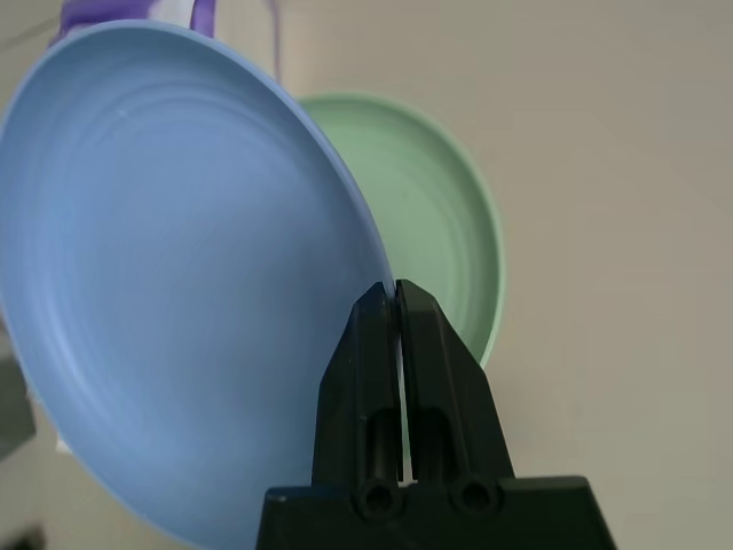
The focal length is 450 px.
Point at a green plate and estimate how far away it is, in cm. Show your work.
Location: (441, 219)
Edges: (365, 95), (495, 335)
Span in the image = √((495 - 365)² + (335 - 95)²) = 273 px
Real span ≈ 13.0 cm
Distance from the camera = focal length · real span / span in the image = 450 · 13.0 / 273 = 21.4 cm
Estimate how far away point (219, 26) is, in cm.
24.4
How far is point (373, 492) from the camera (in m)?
0.064
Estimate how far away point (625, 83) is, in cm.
21.3
